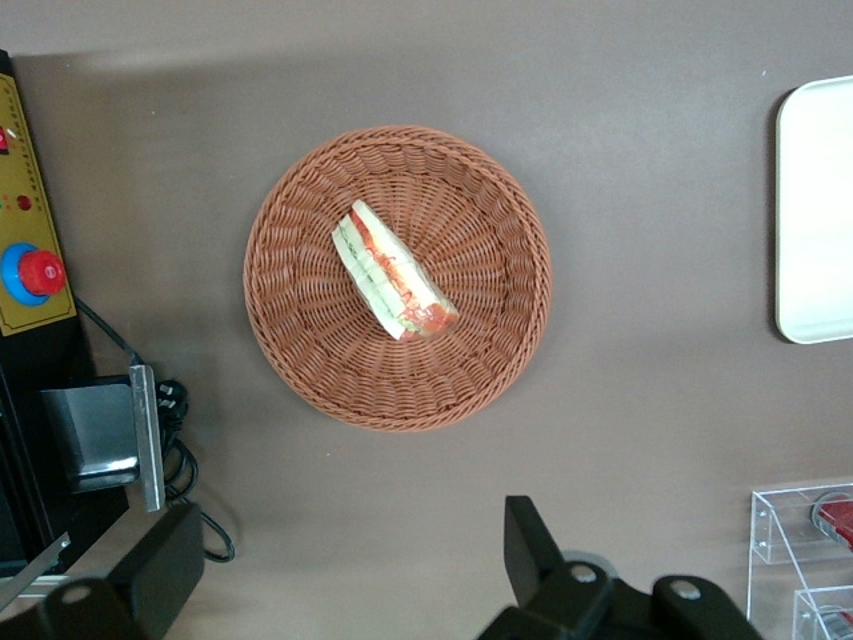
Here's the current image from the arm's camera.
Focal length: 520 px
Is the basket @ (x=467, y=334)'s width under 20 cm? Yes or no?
No

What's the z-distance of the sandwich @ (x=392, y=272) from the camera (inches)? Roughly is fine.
17 in

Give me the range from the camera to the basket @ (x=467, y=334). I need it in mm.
547 mm

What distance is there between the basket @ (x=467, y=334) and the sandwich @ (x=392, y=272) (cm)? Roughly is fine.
14 cm

